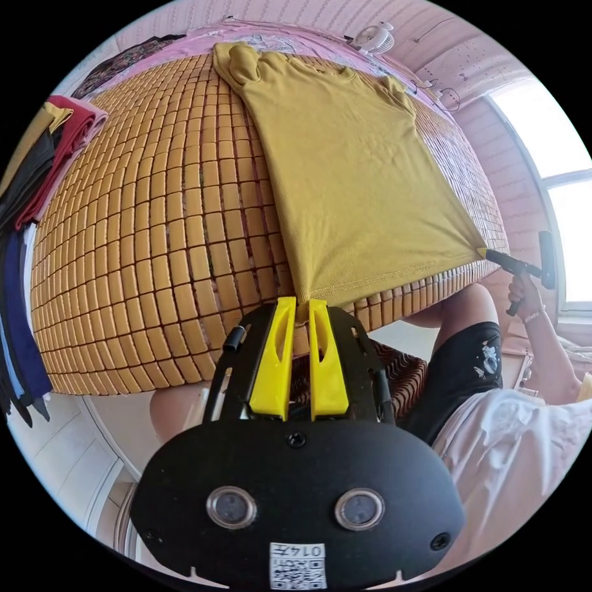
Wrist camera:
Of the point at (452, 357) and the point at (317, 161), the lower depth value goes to the point at (317, 161).
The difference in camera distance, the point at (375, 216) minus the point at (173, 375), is 6.6 cm.
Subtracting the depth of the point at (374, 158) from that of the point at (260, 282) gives -4.7 cm.
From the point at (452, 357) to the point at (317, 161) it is 55.0 cm.
